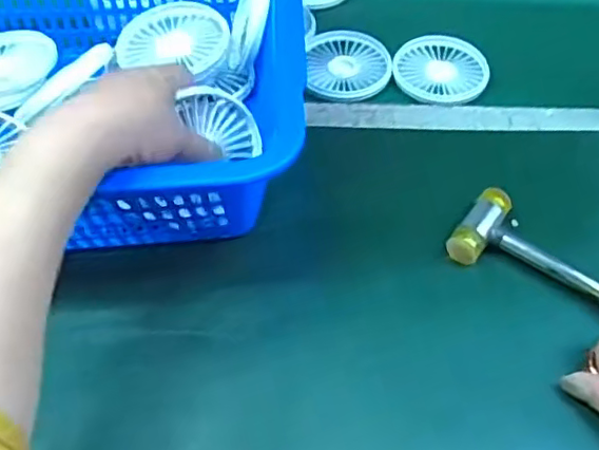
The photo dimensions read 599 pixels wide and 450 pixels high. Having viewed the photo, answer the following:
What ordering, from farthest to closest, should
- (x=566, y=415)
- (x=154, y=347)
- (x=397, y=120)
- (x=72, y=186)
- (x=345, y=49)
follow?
1. (x=345, y=49)
2. (x=397, y=120)
3. (x=154, y=347)
4. (x=566, y=415)
5. (x=72, y=186)

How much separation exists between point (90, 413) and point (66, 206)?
0.138 metres

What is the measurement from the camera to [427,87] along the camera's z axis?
546 mm

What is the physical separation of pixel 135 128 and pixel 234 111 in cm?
11.3

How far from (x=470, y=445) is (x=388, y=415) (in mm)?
51

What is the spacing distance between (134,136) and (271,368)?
6.47 inches

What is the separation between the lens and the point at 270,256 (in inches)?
17.93

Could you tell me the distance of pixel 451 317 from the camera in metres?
0.409

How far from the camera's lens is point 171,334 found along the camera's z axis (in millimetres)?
418

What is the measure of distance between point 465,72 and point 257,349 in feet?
1.037

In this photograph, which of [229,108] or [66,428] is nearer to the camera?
[66,428]

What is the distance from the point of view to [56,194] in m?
0.306

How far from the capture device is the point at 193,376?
402 mm

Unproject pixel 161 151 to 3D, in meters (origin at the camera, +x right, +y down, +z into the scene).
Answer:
(-0.076, -0.042, 0.366)

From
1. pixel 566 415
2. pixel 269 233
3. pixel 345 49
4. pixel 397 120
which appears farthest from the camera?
pixel 345 49

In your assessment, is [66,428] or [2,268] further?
[66,428]

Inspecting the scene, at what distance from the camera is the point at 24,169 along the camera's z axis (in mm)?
299

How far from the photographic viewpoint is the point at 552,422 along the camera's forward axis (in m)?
0.369

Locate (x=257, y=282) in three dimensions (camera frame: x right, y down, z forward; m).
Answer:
(-0.026, 0.038, 0.444)

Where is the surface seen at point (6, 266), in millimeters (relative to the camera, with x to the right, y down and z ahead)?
(-121, 16, 286)

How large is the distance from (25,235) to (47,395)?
142 millimetres

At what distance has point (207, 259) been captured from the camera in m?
0.460

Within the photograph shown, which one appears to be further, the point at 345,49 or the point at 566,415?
the point at 345,49
